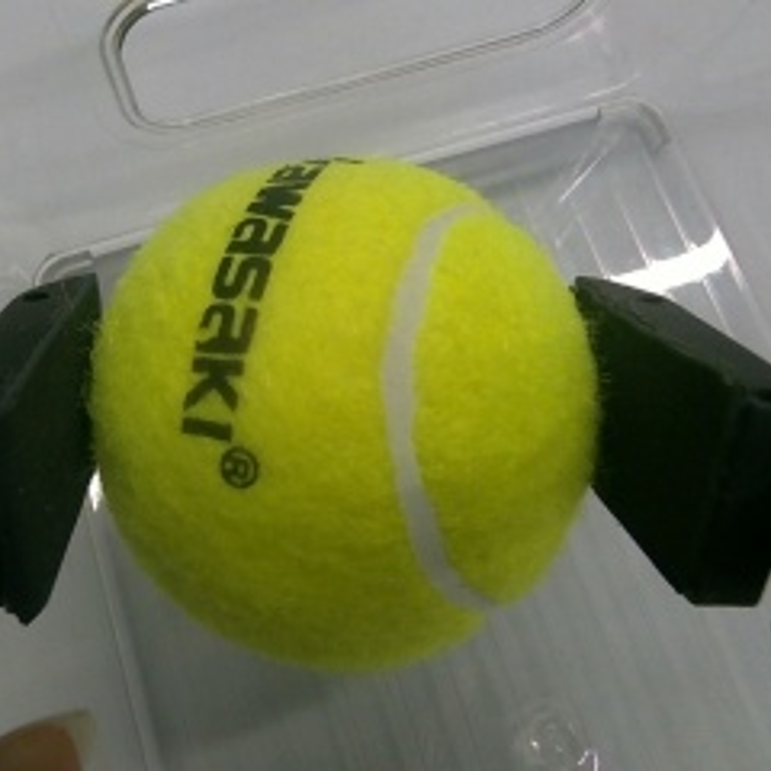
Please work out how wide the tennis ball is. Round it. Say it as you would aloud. seven centimetres
